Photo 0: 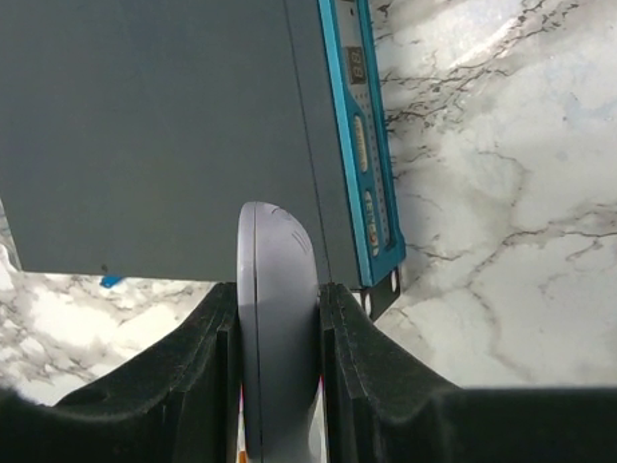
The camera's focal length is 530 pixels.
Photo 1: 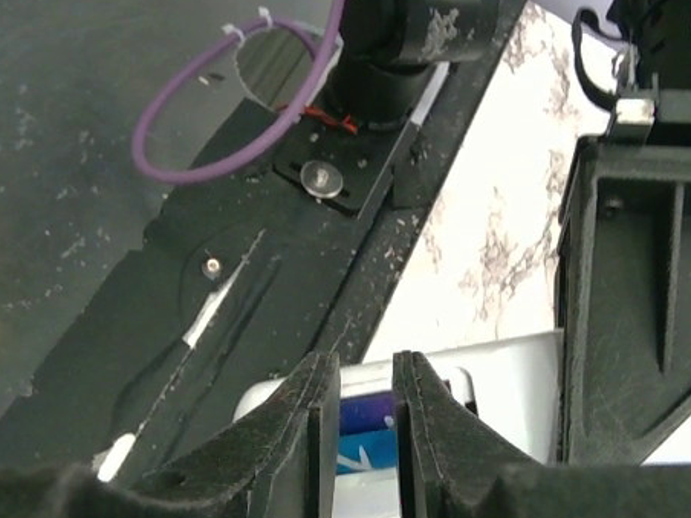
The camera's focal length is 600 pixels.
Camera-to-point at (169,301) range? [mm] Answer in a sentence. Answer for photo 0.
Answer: The distance from the camera to the point at (169,301) comes out to 383 millimetres.
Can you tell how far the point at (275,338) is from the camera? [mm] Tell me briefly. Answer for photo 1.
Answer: The depth of the point at (275,338) is 369 millimetres.
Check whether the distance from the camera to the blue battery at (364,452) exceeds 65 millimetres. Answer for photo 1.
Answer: yes
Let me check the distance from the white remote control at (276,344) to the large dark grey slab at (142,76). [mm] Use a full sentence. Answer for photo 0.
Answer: Measured in 3D, the distance from the white remote control at (276,344) to the large dark grey slab at (142,76) is 199 millimetres.
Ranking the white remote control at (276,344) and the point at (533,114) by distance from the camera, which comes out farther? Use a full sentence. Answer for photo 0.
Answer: Between the white remote control at (276,344) and the point at (533,114), the object deeper in the scene is the point at (533,114).
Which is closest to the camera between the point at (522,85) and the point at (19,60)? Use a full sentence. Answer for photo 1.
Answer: When the point at (522,85) and the point at (19,60) are compared by distance to the camera, the closer is the point at (19,60).
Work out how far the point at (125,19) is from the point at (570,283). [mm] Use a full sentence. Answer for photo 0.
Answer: The distance separating the point at (125,19) and the point at (570,283) is roughly 251 millimetres.
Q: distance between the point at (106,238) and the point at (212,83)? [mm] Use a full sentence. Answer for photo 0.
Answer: distance from the point at (106,238) to the point at (212,83) is roughly 136 millimetres
